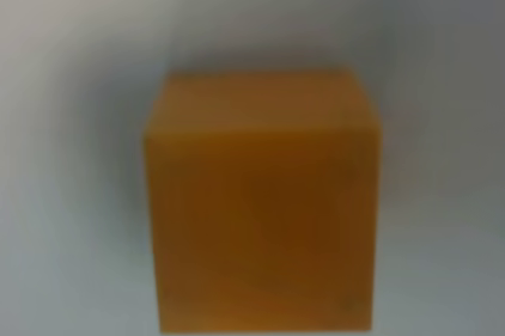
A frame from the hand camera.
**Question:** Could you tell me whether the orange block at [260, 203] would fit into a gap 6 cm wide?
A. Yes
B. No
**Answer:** A

